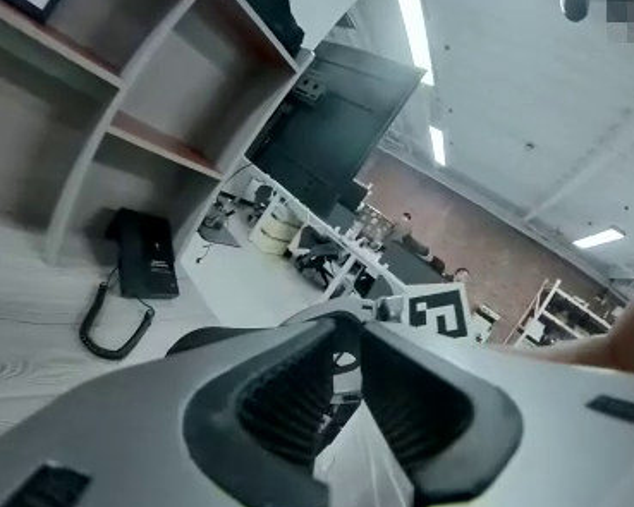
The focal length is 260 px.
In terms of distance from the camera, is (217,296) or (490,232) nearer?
(217,296)

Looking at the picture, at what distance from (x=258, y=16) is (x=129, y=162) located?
1.291 ft

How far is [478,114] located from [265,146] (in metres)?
2.847

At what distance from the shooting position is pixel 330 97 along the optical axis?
0.943 m

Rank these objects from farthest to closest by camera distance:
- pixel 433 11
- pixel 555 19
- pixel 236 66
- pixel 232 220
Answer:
1. pixel 232 220
2. pixel 433 11
3. pixel 555 19
4. pixel 236 66

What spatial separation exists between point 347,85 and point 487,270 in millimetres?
4527

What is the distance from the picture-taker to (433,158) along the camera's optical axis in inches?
166.31

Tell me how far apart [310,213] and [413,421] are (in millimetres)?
2688

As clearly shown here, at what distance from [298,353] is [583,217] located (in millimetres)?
4626

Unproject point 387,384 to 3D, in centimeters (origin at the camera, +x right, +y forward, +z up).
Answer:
(2.6, 9.8, -5.2)

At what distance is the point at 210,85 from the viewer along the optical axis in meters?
0.472

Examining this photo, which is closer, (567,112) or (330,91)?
(330,91)

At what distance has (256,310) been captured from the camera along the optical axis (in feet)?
6.761

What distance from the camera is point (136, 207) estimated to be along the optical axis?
0.549 meters

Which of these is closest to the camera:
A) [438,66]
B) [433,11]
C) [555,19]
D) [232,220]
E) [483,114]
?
[555,19]

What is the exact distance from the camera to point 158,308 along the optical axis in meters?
0.495

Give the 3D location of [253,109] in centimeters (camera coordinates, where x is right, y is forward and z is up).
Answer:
(-14.5, 50.3, 30.6)

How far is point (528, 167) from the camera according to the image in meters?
2.723

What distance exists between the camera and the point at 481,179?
13.559 ft

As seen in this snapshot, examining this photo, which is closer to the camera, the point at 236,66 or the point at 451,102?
the point at 236,66

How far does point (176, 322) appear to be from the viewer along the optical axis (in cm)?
49.8

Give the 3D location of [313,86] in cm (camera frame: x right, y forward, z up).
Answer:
(-2.6, 89.1, 65.2)

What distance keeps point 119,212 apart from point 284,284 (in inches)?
90.13
